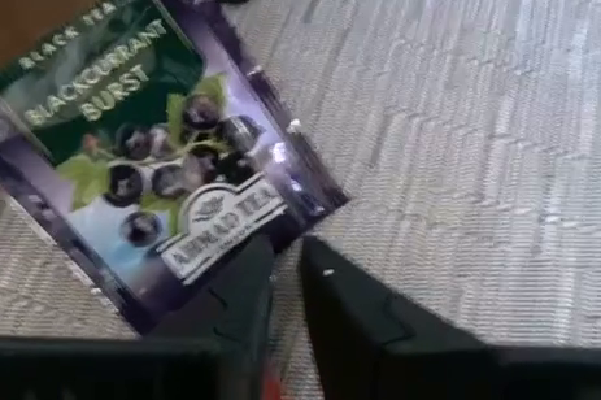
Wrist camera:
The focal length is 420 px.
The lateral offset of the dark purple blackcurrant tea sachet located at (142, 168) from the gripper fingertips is 0.034 m left.
